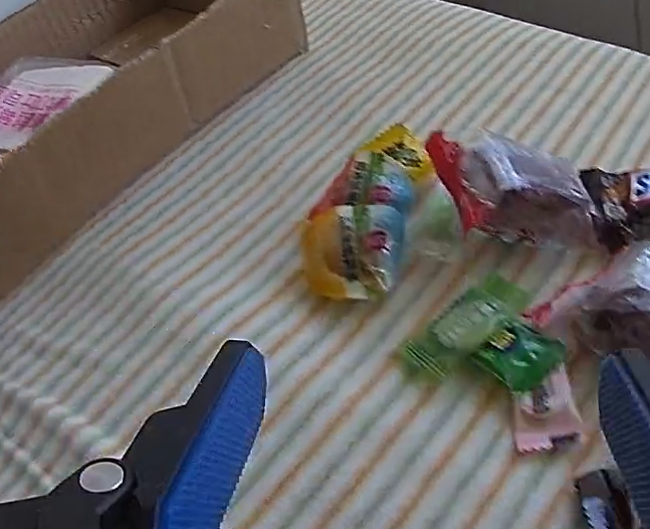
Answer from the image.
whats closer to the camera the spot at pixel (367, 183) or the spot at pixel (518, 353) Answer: the spot at pixel (518, 353)
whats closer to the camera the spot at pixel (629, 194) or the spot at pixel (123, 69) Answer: the spot at pixel (629, 194)
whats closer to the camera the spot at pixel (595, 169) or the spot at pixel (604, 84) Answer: the spot at pixel (595, 169)
